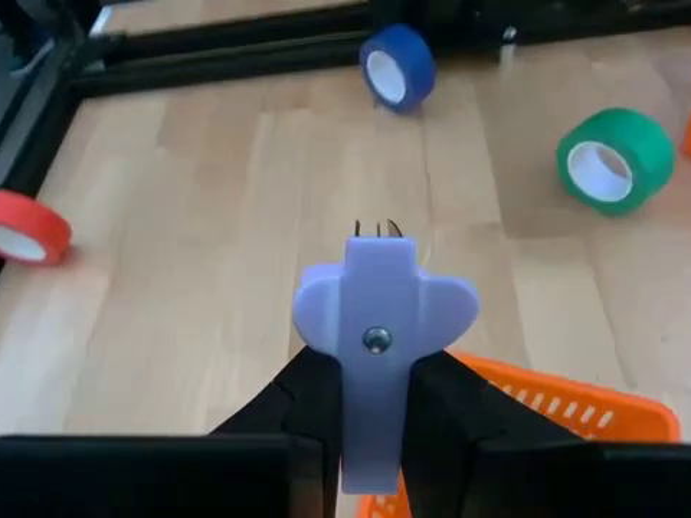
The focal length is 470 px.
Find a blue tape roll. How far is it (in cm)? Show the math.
Position in the image: (396, 59)
Edges: (376, 34), (421, 101)
Span in the image = √((421 - 376)² + (101 - 34)²) = 81 px
Real span ≈ 6.1 cm
Depth = focal length × real span / span in the image = 470 × 6.1 / 81 = 35.4 cm
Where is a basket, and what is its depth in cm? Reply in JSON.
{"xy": [605, 415], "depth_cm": 20.2}
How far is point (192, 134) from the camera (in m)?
0.419
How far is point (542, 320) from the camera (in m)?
0.275
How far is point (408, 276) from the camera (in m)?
0.084
